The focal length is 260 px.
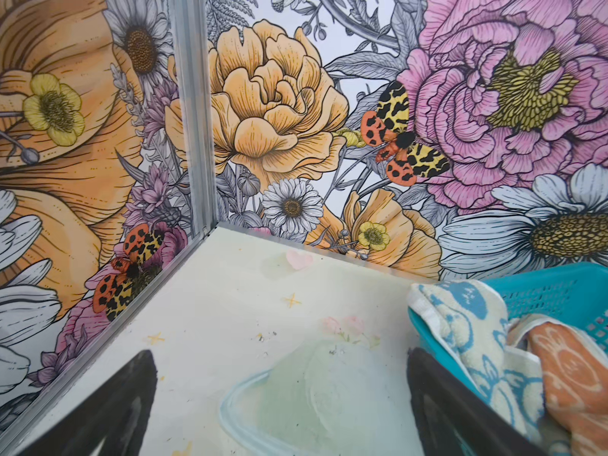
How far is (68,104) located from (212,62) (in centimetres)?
23.7

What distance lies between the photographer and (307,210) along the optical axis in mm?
520

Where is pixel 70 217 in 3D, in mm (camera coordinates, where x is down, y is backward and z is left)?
(-11, -282, 279)

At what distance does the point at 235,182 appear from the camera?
0.527 m

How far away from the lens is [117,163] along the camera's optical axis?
0.328 m

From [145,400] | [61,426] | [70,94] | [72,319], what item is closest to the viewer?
[61,426]

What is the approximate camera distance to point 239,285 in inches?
16.45

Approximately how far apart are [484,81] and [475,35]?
5.5 cm

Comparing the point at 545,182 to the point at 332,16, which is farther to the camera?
the point at 545,182

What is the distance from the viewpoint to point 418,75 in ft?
1.215

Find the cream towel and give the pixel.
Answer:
(467, 335)

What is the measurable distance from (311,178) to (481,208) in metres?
0.284

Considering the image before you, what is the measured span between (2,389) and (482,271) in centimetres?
69.4

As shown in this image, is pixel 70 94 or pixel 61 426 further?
pixel 70 94

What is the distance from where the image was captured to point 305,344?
1.152ft

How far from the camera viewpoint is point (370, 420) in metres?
0.294

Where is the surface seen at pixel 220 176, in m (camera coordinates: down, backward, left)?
(-0.102, -0.529, 0.179)

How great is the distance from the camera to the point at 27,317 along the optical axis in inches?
10.30
